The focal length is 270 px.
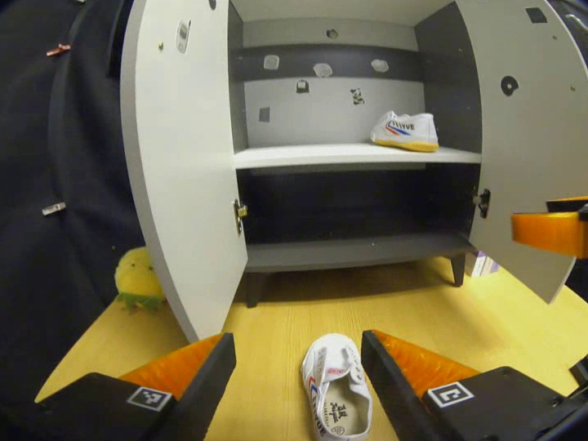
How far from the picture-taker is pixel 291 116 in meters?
0.630

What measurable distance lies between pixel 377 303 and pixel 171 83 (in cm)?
53.3

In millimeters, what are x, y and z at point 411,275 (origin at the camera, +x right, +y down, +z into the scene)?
(279, 151, 566)

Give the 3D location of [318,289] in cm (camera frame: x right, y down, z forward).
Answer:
(5.5, 17.4, 55.8)

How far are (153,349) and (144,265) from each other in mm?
228

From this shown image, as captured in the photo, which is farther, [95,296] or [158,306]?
[95,296]

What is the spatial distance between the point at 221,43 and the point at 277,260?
1.388ft

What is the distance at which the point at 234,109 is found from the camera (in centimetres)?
48.7

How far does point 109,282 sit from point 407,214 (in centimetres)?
110.2

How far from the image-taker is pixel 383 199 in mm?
688

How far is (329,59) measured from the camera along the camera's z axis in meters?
0.561

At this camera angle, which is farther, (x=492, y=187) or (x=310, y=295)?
(x=310, y=295)

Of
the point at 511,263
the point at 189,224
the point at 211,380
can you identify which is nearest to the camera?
the point at 211,380

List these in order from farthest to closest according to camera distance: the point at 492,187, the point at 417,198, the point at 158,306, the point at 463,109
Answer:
the point at 417,198 → the point at 158,306 → the point at 463,109 → the point at 492,187

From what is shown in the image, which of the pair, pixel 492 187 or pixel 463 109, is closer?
pixel 492 187

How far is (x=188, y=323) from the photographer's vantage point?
216 millimetres

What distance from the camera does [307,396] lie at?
11.74 inches

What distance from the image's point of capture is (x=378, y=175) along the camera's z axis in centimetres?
66.4

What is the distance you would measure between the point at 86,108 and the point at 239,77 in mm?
624

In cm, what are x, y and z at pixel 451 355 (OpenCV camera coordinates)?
(26.1, 25.9, 32.2)

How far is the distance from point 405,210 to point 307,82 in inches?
18.13

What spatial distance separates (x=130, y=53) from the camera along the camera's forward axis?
12.2 centimetres

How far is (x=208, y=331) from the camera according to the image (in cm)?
25.2
